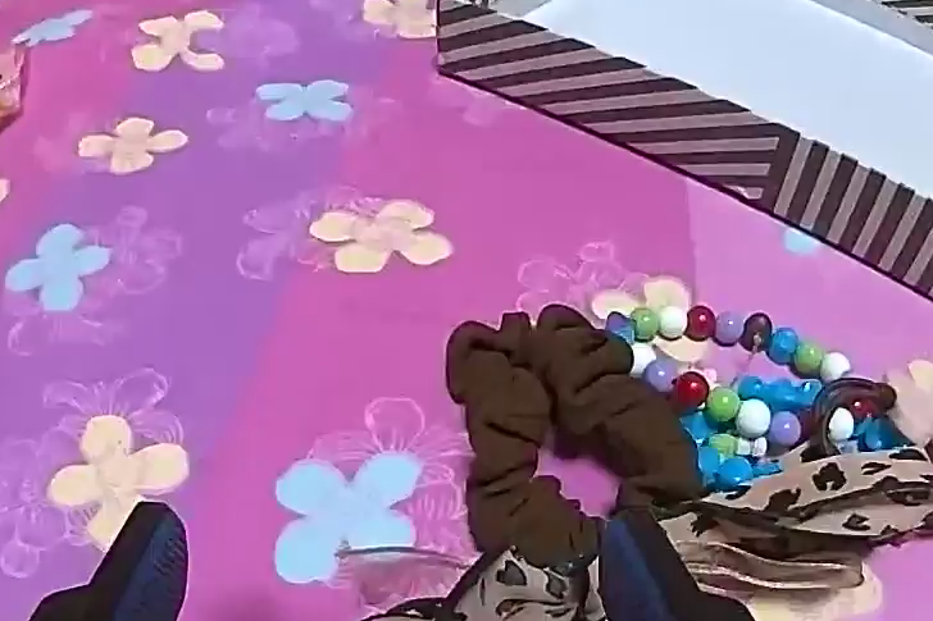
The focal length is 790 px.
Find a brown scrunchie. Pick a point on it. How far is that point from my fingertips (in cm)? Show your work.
Where the fingertips would meet: pixel (387, 540), depth ~ 13.1 cm
Brown scrunchie: pixel (517, 377), depth ~ 19.7 cm
Ahead = object depth - fingertip depth = 19.7 - 13.1 = 6.6 cm
Right of the fingertips ~ 3.2 cm
Down from the fingertips ~ -2.4 cm
Distance = sqrt(ahead**2 + right**2 + down**2) = sqrt(6.6**2 + 3.2**2 + (-2.4)**2) = 7.7 cm
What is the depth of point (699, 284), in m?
0.24
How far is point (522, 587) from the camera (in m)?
0.14
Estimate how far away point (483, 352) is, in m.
0.20
